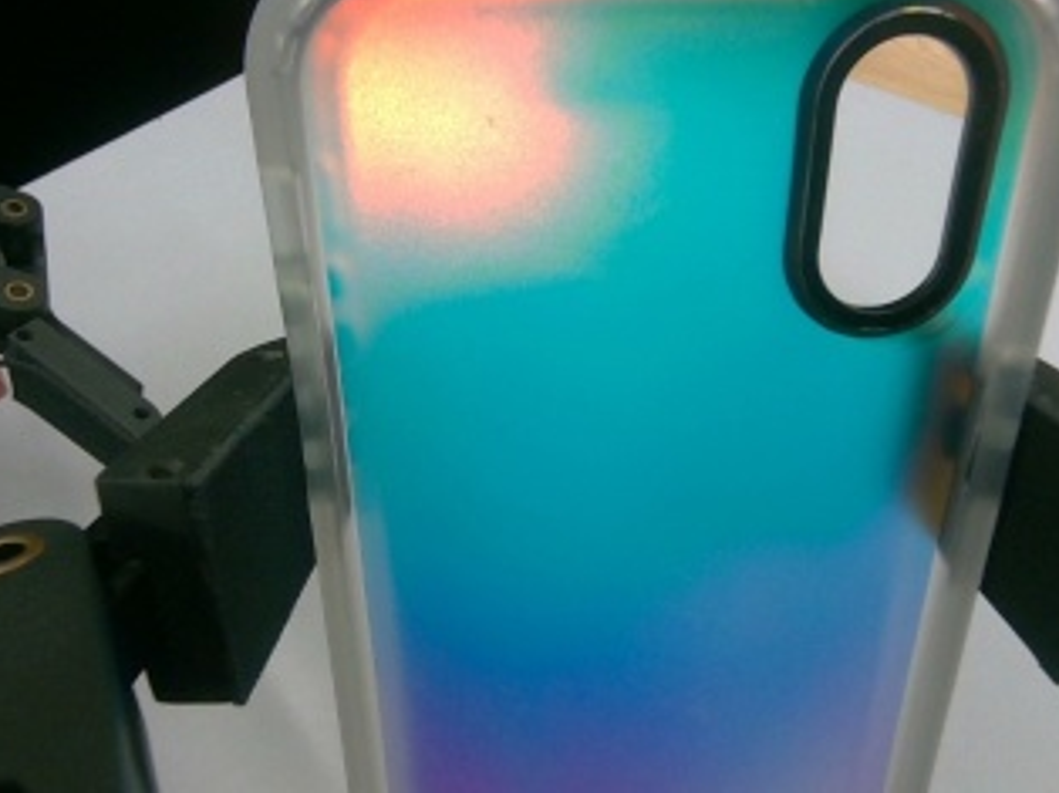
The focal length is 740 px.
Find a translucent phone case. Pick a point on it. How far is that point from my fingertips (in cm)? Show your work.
Where the fingertips would meet: at (626, 430), depth ~ 11.2 cm
Translucent phone case: at (649, 426), depth ~ 7.3 cm
Ahead = object depth - fingertip depth = 7.3 - 11.2 = -3.9 cm
Right of the fingertips ~ -0.1 cm
Down from the fingertips ~ -0.3 cm
Distance = sqrt(ahead**2 + right**2 + down**2) = sqrt((-3.9)**2 + (-0.1)**2 + (-0.3)**2) = 3.9 cm
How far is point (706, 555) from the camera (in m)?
0.079
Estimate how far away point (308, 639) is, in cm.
22.6
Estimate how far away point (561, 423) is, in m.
0.073
